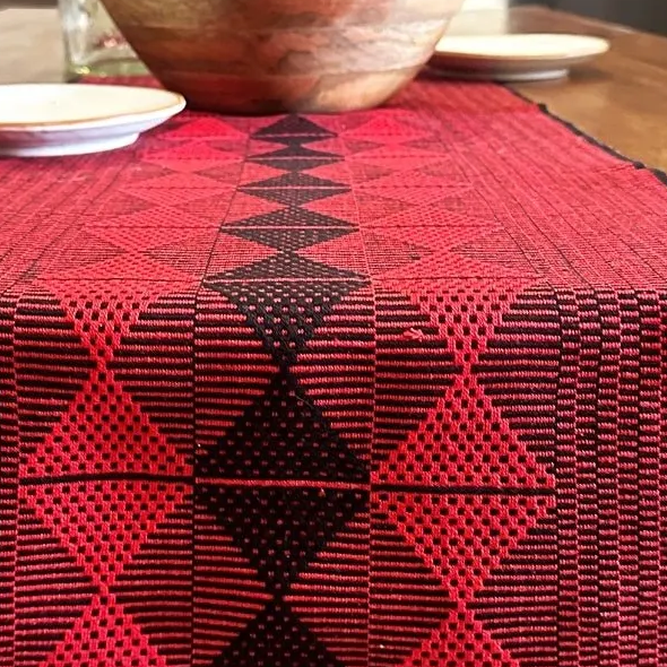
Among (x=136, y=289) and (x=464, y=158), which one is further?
(x=464, y=158)

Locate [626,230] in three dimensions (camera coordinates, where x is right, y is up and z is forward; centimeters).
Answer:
(15, 5, 65)

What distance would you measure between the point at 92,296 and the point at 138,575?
0.12m

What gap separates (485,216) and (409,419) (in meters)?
0.19

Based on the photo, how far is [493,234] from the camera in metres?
0.64

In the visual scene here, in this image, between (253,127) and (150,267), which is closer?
(150,267)

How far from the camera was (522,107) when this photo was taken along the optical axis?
109cm

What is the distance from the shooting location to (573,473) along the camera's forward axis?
54 cm

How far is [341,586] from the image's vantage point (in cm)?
54

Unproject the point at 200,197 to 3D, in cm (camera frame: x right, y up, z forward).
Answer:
(-8, 8, 74)

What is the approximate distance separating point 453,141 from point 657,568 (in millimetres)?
454

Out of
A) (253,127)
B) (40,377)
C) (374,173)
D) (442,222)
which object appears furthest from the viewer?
(253,127)

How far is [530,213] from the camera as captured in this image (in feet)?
2.27

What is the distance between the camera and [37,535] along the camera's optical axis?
54 centimetres

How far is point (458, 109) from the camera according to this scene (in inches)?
42.7

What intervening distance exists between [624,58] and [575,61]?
0.25 meters

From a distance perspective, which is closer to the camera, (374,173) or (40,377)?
(40,377)

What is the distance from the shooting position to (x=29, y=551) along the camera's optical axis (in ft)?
1.78

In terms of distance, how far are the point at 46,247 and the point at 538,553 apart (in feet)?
0.90

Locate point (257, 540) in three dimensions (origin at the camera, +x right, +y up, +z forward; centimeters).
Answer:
(-3, -9, 54)

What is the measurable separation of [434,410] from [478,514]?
1.9 inches

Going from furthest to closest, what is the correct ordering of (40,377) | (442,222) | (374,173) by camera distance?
1. (374,173)
2. (442,222)
3. (40,377)

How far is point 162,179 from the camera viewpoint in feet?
2.58
